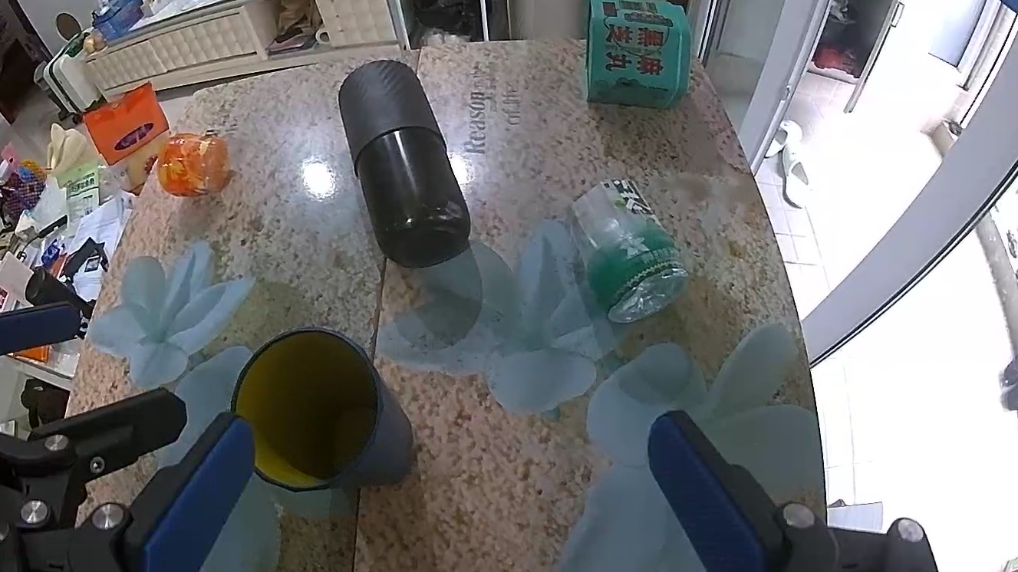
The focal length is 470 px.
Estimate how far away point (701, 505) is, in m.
0.081
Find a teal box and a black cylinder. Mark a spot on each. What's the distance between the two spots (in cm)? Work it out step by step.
Teal box: pixel (639, 42), depth ≈ 33.9 cm
Black cylinder: pixel (413, 198), depth ≈ 31.0 cm
Offset in the image plane ≈ 23.4 cm
Depth offset = 33.9 − 31.0 = 2.9 cm
Total distance = √(offset in the image plane² + depth offset²) = √(23.4² + 2.9²) = 23.6 cm
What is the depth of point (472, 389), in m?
0.304
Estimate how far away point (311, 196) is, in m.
0.407
